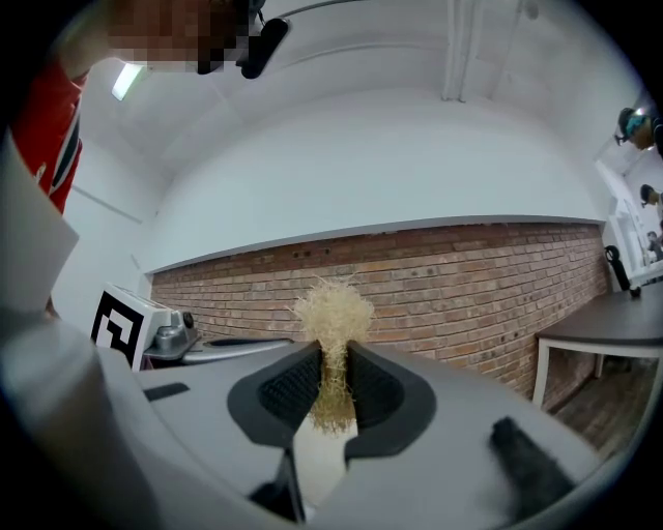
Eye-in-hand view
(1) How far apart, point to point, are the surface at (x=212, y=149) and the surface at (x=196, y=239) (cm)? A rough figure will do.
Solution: 147 cm
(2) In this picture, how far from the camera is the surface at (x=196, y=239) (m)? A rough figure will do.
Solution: 1.04 m
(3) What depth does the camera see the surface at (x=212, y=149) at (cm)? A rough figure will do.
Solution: 148 cm
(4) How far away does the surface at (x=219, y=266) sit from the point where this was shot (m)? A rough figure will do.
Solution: 1.07 m
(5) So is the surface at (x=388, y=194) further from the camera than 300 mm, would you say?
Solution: Yes
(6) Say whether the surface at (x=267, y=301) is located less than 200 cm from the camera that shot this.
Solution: Yes
